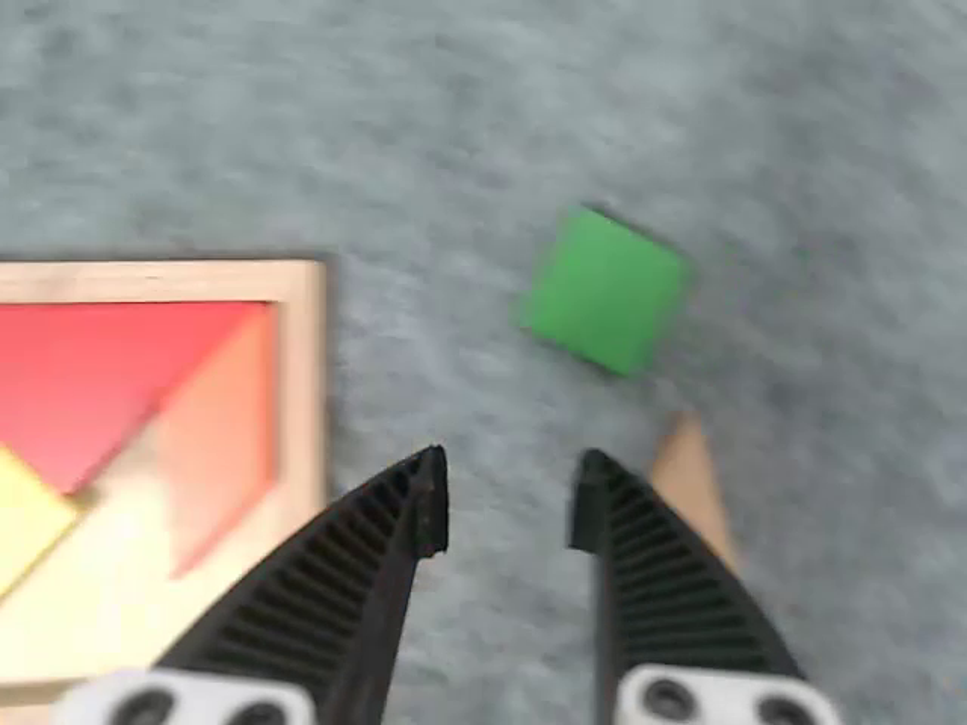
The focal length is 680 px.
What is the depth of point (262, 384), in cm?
17.9
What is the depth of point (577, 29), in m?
0.190
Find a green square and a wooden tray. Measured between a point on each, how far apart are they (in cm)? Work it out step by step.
Green square: at (605, 292), depth ≈ 18.7 cm
Wooden tray: at (307, 378), depth ≈ 18.0 cm
Gap across the image ≈ 8.3 cm
Depth gap = 18.7 - 18.0 = 0.7 cm
Total distance = √(gap across the image² + depth gap²) = √(8.3² + 0.7²) = 8.3 cm
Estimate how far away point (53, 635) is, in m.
0.184
